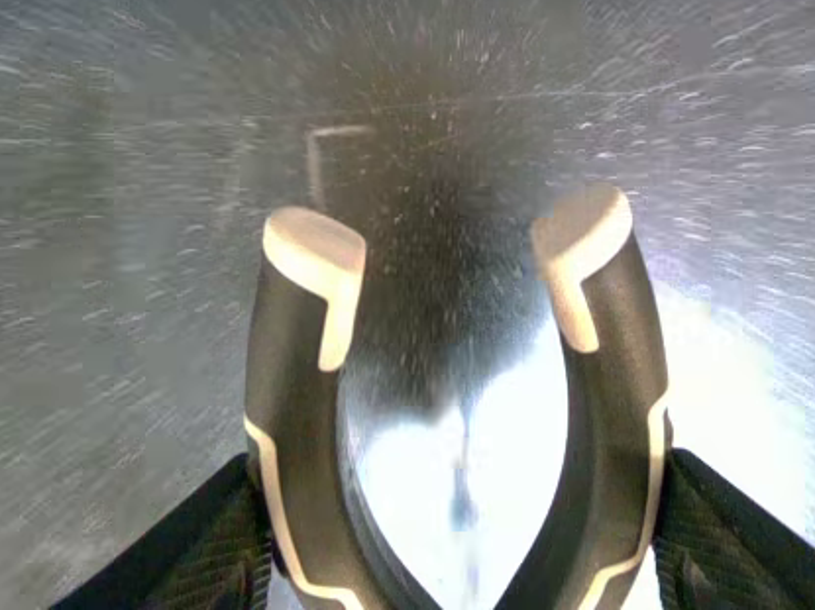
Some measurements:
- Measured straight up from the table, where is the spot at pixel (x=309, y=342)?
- About 10 centimetres.
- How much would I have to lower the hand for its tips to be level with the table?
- About 8 centimetres.
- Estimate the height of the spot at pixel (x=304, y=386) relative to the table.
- About 10 centimetres.
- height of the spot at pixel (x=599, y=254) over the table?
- About 10 centimetres.
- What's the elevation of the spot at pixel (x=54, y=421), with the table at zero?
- About 0 centimetres.
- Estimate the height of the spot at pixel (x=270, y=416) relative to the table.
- About 10 centimetres.
